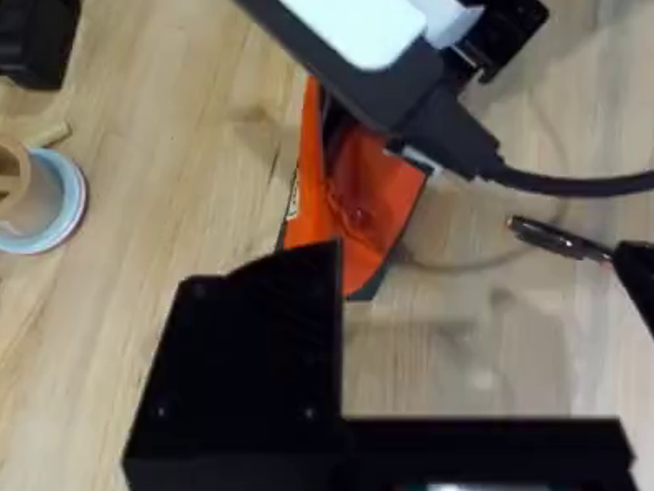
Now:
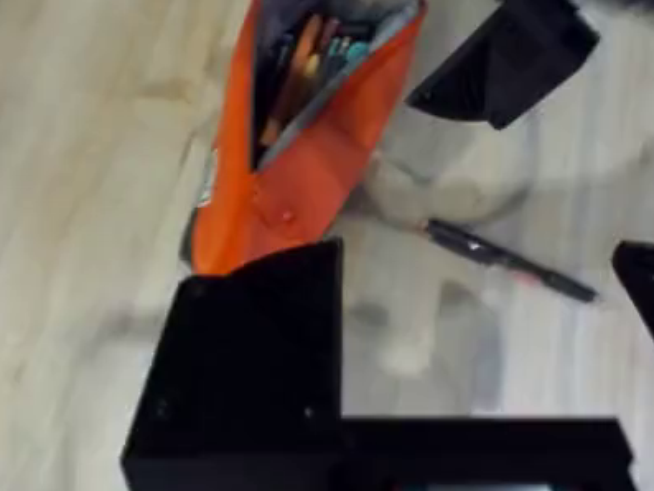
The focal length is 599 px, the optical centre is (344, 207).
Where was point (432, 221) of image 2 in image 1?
[516, 218]
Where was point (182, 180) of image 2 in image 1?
[270, 195]
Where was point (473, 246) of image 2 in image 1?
[564, 242]
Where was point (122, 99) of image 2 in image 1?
[212, 125]
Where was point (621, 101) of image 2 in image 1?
out of view
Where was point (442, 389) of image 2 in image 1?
[535, 386]
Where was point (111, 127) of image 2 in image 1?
[203, 152]
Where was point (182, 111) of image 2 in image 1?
[266, 131]
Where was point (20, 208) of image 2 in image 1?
[130, 231]
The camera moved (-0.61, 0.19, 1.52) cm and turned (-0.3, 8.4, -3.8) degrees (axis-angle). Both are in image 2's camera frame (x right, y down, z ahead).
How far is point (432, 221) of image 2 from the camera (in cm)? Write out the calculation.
Same point in image 1: (516, 218)
Lens distortion: small
Without the rotation = (516, 218) rotated by (0.3, -8.4, 3.8) degrees = (423, 223)
Parallax in x = 423 - 432 = -9 px, too small to triangulate
Depth ≈ 42.4 cm
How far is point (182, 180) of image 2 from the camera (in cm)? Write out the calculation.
Same point in image 1: (270, 195)
Lens distortion: small
Without the rotation = (270, 195) rotated by (0.3, -8.4, 3.8) degrees = (180, 183)
Parallax in y = 183 - 180 = 3 px, too small to triangulate
Depth ≈ 41.9 cm
